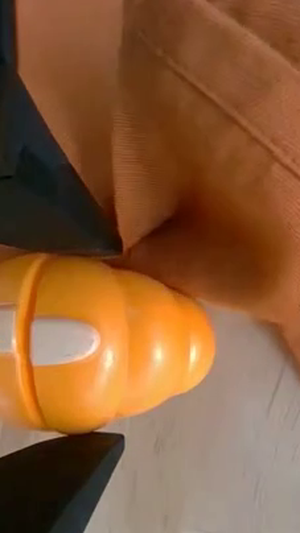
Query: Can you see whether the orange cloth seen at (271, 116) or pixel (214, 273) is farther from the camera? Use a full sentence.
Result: Between the orange cloth seen at (271, 116) and pixel (214, 273), the one lying at greater depth is pixel (214, 273).
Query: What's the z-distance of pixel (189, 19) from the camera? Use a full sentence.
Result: Relative to the camera, pixel (189, 19) sits at a depth of 0.086 m.
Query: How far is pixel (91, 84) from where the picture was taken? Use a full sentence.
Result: From where the picture was taken, pixel (91, 84) is about 0.153 m away.
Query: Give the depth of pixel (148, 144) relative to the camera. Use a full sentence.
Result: Seen from the camera, pixel (148, 144) lies at a depth of 0.104 m.
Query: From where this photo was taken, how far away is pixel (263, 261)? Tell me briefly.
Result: Looking through the camera, pixel (263, 261) is about 0.094 m away.
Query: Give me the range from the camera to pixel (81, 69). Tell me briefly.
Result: The camera sees pixel (81, 69) at a depth of 0.155 m.
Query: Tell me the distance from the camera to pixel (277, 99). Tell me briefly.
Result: Pixel (277, 99) lies at roughly 0.081 m from the camera.
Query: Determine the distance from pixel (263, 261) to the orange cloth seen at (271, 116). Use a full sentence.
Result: Between pixel (263, 261) and the orange cloth seen at (271, 116), the distance is 0.030 m.
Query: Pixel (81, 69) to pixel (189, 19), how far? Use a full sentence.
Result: A straight line from pixel (81, 69) to pixel (189, 19) would be 0.078 m long.
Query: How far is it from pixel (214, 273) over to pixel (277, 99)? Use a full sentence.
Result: In the real scene, pixel (214, 273) and pixel (277, 99) are separated by 0.042 m, point to point.
